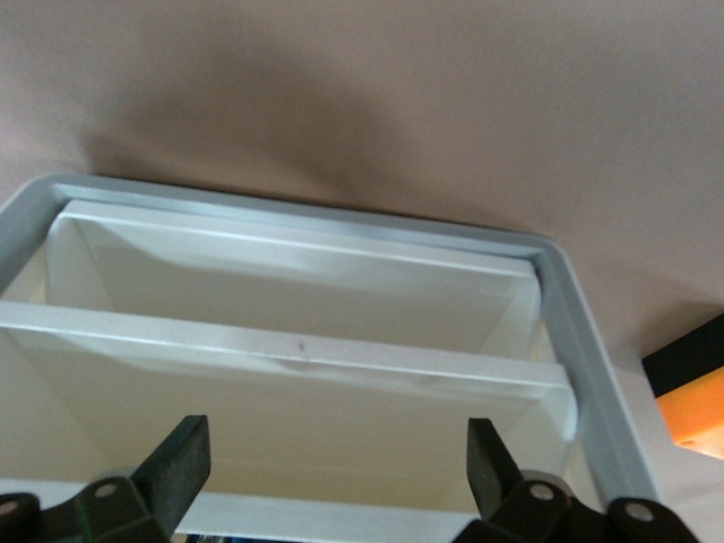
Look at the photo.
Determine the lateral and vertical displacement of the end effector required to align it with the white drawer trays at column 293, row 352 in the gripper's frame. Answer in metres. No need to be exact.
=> 0.02 m left, then 0.03 m up
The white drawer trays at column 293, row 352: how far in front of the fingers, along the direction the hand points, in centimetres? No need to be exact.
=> 2 cm
